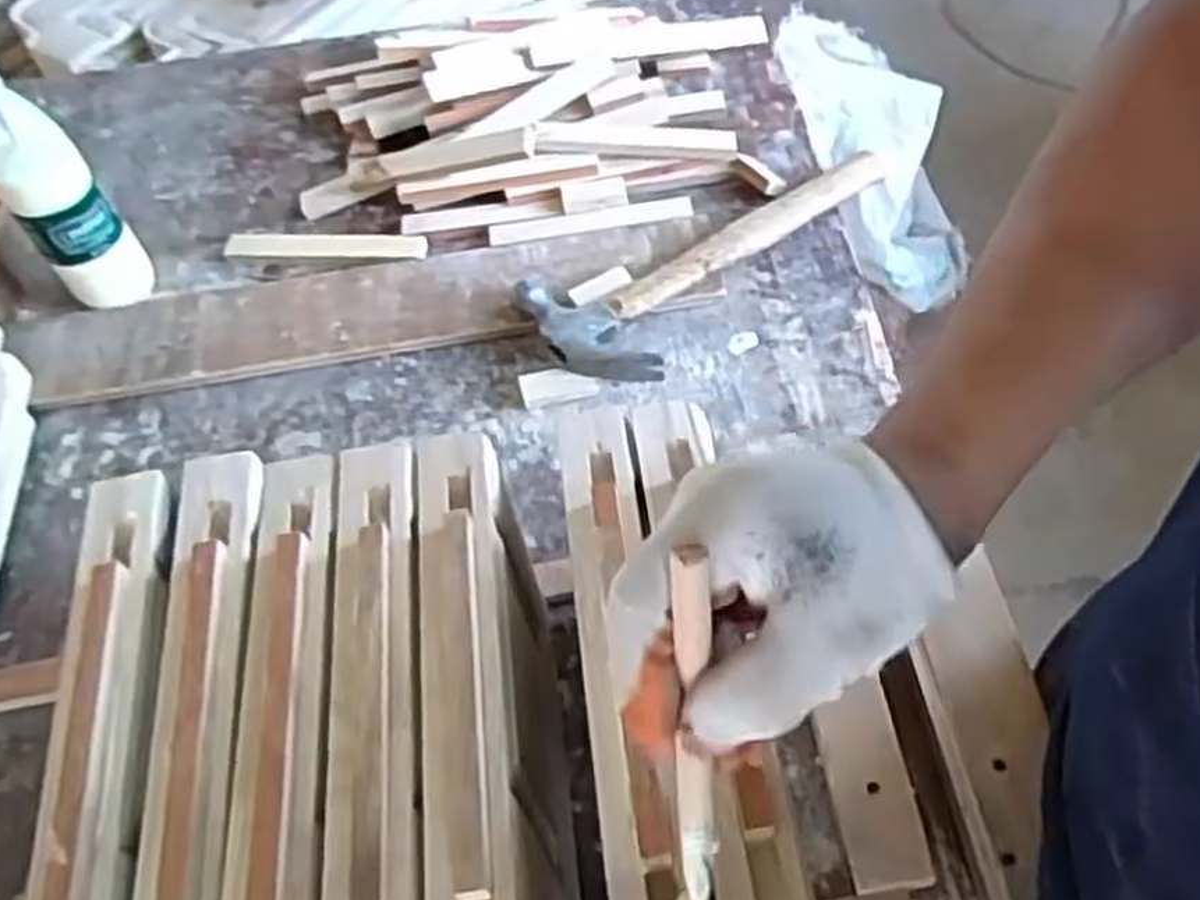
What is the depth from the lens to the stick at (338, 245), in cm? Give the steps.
Edges: (224, 245), (428, 245)
True span across the line of sight ≈ 17.5 cm
Span in pixels = 428 - 224 = 204 px
Focal length ≈ 1030 px
Depth = focal length · true span / span in pixels = 1030 · 17.5 / 204 = 88.4 cm
